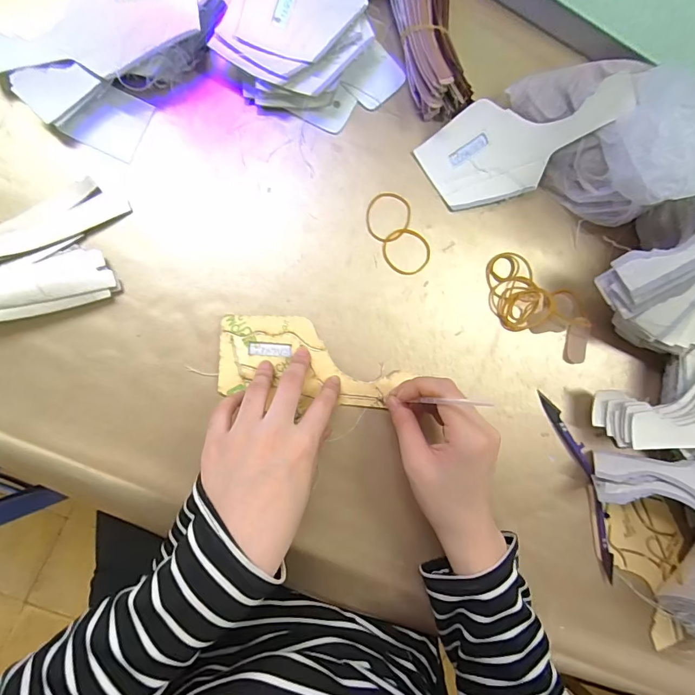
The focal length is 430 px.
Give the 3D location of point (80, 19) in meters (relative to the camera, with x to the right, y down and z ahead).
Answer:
(-0.196, -0.241, 0.316)

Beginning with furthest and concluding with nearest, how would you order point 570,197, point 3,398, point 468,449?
point 570,197, point 3,398, point 468,449

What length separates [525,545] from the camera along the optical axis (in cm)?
39.7

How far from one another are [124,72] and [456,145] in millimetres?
269

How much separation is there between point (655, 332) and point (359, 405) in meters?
0.255

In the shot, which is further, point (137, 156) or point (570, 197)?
point (570, 197)

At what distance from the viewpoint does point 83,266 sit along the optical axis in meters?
0.328

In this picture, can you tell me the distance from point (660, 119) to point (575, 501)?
0.318 metres

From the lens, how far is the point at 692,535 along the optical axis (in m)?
0.408

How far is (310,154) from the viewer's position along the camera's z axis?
14.39 inches

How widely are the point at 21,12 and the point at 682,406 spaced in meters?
0.617

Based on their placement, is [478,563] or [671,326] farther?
[671,326]

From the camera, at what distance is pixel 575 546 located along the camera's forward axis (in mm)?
400

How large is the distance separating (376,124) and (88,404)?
33.3 cm

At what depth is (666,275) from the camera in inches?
13.12

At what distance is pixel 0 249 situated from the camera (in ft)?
1.054

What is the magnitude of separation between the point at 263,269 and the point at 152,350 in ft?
0.363

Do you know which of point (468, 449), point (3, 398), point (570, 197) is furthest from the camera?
point (570, 197)

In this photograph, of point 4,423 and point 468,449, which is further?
point 4,423

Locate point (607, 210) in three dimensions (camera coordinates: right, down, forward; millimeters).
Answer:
(231, -122, 383)

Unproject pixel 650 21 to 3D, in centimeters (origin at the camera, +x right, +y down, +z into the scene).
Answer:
(28.1, -30.2, 39.9)

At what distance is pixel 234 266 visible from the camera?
13.95 inches

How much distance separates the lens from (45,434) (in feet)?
1.095
